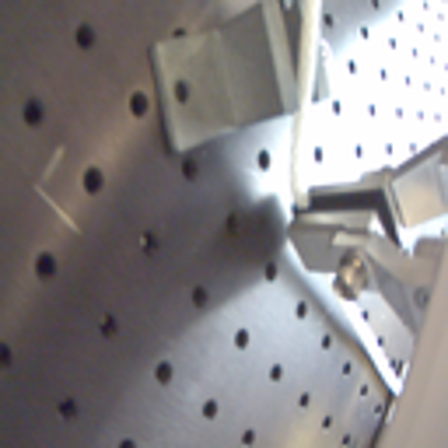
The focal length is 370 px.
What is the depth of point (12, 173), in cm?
9.3
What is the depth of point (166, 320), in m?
0.12
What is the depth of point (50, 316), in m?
0.10
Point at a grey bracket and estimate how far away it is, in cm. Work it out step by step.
Pixel: (211, 85)
Endpoints: (161, 99), (289, 52)
Size in pixels = sqrt((289 - 161)^2 + (99 - 52)^2) = 136 px
Actual size ≈ 4.4 cm
Distance = focal length * actual size / size in pixels = 370 * 4.4 / 136 = 12.0 cm
